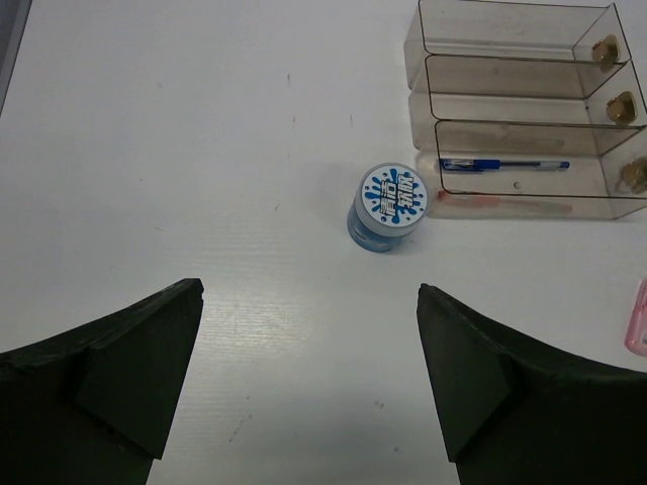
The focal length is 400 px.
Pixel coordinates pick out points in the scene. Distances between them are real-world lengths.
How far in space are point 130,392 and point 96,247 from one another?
331 millimetres

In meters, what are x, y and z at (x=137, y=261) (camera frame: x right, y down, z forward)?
(-0.177, 0.014, 0.377)

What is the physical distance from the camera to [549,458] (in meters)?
0.065

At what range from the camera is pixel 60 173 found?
39.5 cm

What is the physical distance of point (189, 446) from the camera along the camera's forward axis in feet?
1.102

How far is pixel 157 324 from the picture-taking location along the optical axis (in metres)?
0.110

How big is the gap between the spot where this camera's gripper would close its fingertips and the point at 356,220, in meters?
0.229

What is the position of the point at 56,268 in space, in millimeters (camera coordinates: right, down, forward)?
(-251, 21, 368)

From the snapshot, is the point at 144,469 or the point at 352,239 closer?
the point at 144,469

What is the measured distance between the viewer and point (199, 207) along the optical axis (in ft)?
1.303

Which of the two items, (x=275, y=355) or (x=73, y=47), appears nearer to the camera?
(x=275, y=355)

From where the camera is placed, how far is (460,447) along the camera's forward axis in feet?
0.331

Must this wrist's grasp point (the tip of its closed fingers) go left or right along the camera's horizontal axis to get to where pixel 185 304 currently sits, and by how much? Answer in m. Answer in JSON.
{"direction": "left", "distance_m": 0.040}

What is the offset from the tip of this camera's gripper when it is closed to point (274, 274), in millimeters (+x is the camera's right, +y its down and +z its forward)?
(-41, 11, 235)

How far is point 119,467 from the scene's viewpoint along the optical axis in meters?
0.092

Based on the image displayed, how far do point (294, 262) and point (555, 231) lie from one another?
283mm

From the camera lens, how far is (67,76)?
0.427 meters

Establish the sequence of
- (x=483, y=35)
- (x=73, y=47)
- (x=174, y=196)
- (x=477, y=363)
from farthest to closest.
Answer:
1. (x=483, y=35)
2. (x=73, y=47)
3. (x=174, y=196)
4. (x=477, y=363)

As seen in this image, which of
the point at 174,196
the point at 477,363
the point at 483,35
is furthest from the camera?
the point at 483,35

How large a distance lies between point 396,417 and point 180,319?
11.33 inches

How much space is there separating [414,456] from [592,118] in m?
0.431

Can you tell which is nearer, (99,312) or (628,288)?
(99,312)

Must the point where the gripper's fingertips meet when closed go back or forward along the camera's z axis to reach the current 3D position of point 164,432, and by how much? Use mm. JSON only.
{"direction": "back", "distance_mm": 32}

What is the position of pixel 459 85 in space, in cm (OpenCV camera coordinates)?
(15.7, -18.5, 45.5)

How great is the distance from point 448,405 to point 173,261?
324 mm

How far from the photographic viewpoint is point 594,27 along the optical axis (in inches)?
18.38

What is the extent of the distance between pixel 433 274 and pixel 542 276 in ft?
0.385
